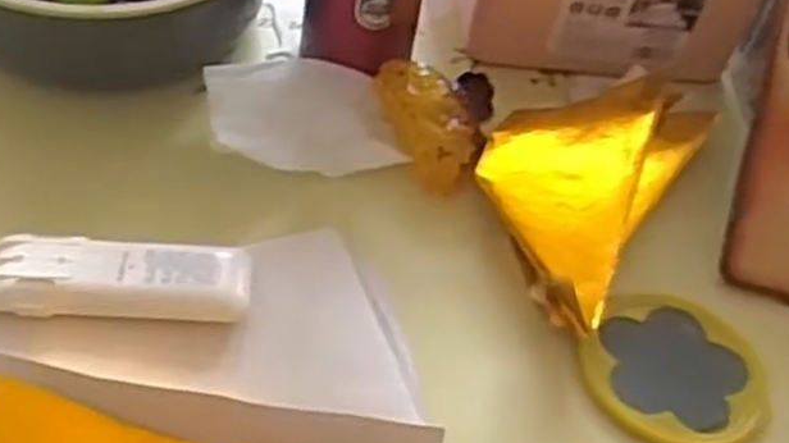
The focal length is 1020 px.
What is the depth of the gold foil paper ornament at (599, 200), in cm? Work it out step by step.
Edges: (655, 78), (532, 297)
Physical size ≈ 13.1 cm
Apparent size = √((655 − 532)² + (297 − 78)²) = 251 px
Depth = focal length × physical size ÷ apparent size = 1020 × 13.1 ÷ 251 = 53.2 cm
